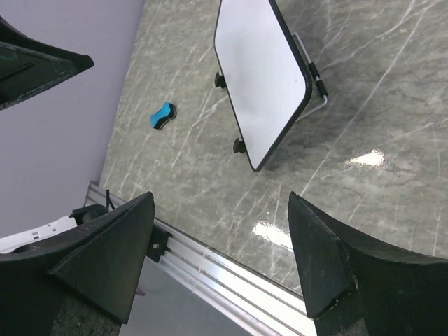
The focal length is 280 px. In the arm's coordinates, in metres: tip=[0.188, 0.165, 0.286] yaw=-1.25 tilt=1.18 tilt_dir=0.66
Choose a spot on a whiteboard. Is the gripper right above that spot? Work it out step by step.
Whiteboard: pixel (263, 68)
Where the gripper would land: (361, 211)
Offset right in the picture: about -0.077 m
Offset up in the picture: about 0.184 m
Picture right, in the arm's axes = (cos(yaw), sin(yaw)) = (cos(-1.25), sin(-1.25)) = (0.315, -0.949)
Picture up, in the arm's axes = (-sin(yaw), cos(yaw)) = (0.949, 0.315)
Move = offset right * picture right + offset up * picture up = -0.077 * (0.315, -0.949) + 0.184 * (0.949, 0.315) = (0.150, 0.131) m
New position = tip + move = (0.188, 0.165) + (0.150, 0.131) = (0.338, 0.296) m
Distance to move = sqrt(0.150^2 + 0.131^2) = 0.199 m
Lined up (within 0.02 m)? 0.199 >= 0.02, so no
